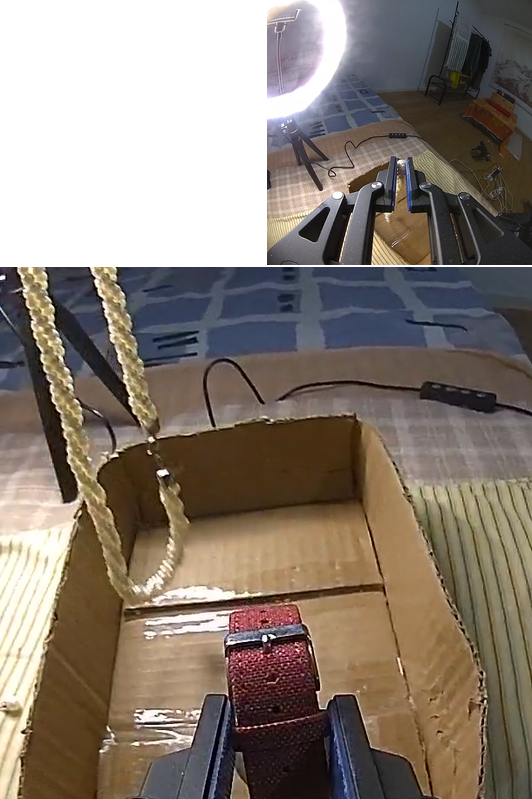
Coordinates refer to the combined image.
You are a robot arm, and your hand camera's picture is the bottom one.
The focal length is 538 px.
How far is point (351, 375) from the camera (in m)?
0.500
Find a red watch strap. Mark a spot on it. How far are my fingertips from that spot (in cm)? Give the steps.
Where the fingertips would meet: at (284, 720), depth ≈ 12.9 cm
Red watch strap: at (279, 718), depth ≈ 10.9 cm
Forward = object depth - fingertip depth = 10.9 - 12.9 = -2.0 cm
Right of the fingertips ≈ -0.1 cm
Down from the fingertips ≈ -0.6 cm
Total distance = √(forward² + right² + down²) = √((-2.0)² + (-0.1)² + (-0.6)²) = 2.1 cm
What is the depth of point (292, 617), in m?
0.122
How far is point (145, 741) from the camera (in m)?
0.251
